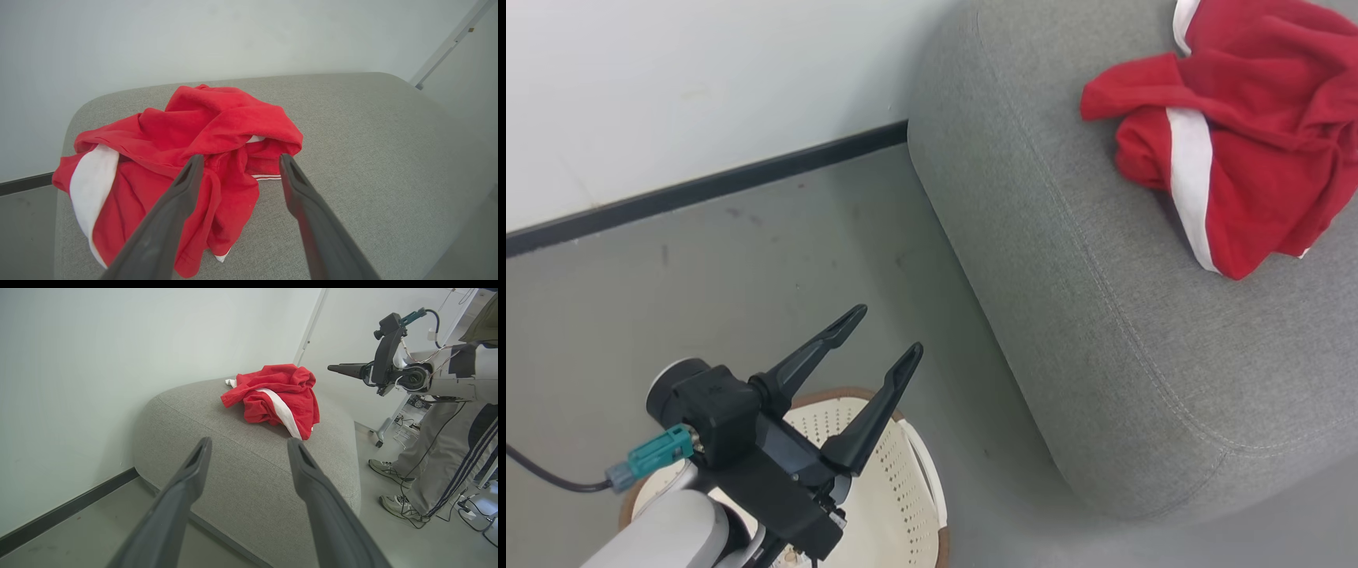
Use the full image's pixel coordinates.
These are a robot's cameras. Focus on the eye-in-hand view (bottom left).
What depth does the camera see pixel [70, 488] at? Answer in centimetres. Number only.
46.3

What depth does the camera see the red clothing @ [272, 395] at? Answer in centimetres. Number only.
40.7

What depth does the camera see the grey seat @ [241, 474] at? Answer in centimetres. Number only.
39.5

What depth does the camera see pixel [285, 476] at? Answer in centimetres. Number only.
37.8

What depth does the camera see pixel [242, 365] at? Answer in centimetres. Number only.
93.2

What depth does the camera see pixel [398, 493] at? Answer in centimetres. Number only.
113.5

